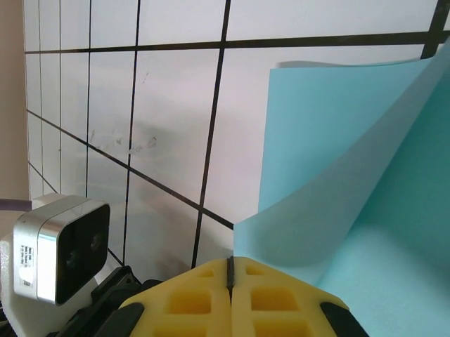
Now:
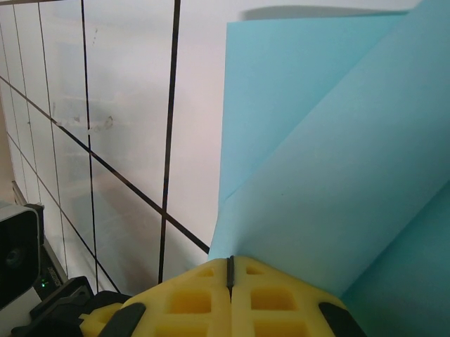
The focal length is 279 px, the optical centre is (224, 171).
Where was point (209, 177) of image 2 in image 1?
[241, 174]
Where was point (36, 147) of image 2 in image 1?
[65, 171]
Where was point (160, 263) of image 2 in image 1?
[193, 252]
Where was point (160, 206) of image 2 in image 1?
[197, 203]
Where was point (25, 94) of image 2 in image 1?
[60, 125]
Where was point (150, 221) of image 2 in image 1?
[185, 217]
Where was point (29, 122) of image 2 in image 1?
[59, 149]
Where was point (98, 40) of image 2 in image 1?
[147, 81]
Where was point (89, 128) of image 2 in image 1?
[130, 148]
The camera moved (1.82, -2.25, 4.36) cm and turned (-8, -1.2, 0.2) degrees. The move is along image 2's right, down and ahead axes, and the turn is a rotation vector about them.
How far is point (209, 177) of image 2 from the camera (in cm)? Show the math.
Same point in image 1: (241, 174)
Lens distortion: small
Corrected for the turn = (241, 174) rotated by (8, 1.2, -0.2) degrees = (247, 135)
Shift in y = 135 - 177 = -42 px
Pixels from centre = 135 - 171 = -36 px
Depth = (focal length × move down - pixels from centre × move ahead) / shift = (279 × (-2.25) - (-36) × 4.36) / (-42) = (-627.75 - (-156.96)) / (-42) = -470.79 / (-42) = 11.2 cm
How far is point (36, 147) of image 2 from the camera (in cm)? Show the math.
Same point in image 1: (65, 171)
Lens distortion: small
Corrected for the turn = (65, 171) rotated by (8, 1.2, -0.2) degrees = (71, 133)
Shift in x = 71 - 36 = 35 px
Pixels from centre = 71 - 224 = -153 px
Depth = (focal length × move right - pixels from centre × move ahead) / shift = (279 × 1.82 - (-153) × 4.36) / 35 = (507.78 - (-667.08)) / 35 = 1174.86 / 35 = 33.6 cm
